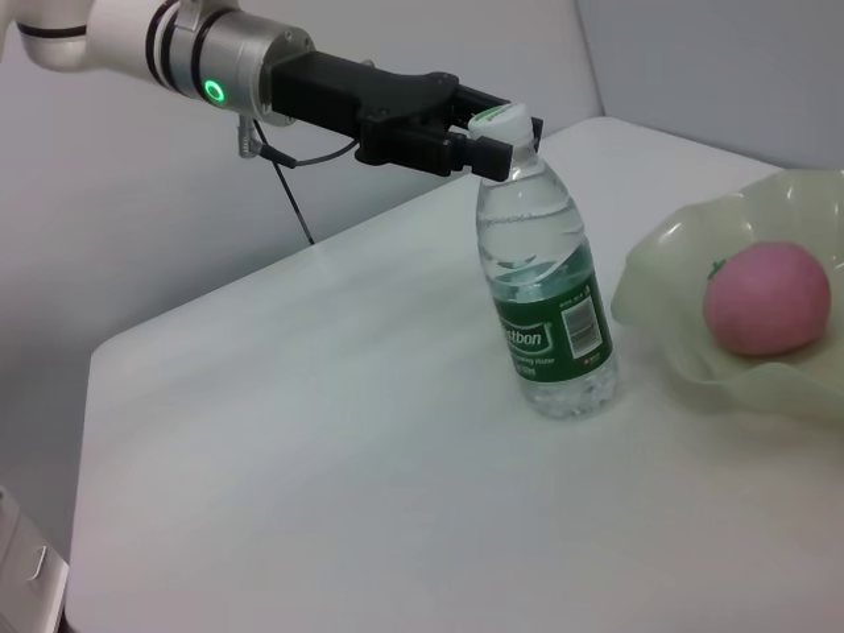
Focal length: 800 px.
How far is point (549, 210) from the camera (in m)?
0.41
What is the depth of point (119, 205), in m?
0.80
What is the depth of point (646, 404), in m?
0.46
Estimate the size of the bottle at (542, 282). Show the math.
Physical span ≈ 18.4 cm
Endpoints: (498, 106), (576, 416)
Apparent span = sqrt((576 - 498)^2 + (416 - 106)^2) = 320 px
